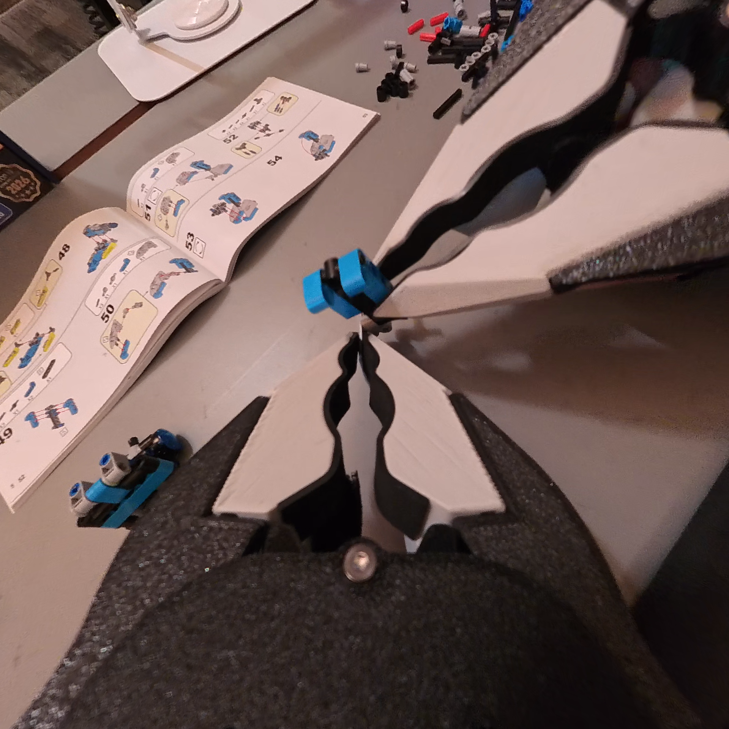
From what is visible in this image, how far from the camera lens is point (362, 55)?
10.80 inches

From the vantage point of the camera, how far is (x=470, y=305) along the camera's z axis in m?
0.103

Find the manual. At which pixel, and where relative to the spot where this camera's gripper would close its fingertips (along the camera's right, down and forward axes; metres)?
(189, 236), offset (-0.127, -0.078, 0.069)

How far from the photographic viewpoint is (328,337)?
18.9 cm

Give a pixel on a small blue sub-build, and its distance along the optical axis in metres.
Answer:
[122,481], 0.139 metres

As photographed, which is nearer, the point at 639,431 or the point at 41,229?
the point at 639,431

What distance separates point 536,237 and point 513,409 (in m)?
0.097

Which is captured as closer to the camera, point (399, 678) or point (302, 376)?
point (399, 678)

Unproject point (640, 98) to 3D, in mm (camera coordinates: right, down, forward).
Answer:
(80, -77, 89)

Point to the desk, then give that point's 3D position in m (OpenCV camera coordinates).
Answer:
[552,394], at (0.097, 0.016, 0.158)

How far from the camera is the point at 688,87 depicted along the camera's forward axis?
81mm

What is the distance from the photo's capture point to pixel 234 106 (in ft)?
0.918

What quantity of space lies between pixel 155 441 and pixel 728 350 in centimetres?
29.9

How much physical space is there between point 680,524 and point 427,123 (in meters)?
0.287

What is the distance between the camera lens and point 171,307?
19.3 centimetres

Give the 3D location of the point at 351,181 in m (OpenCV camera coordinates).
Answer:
(-0.010, -0.137, 0.228)

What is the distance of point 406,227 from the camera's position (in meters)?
0.110

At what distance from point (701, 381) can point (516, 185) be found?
13.5 centimetres

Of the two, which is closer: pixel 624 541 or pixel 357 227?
pixel 624 541

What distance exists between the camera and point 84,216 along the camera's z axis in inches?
9.06
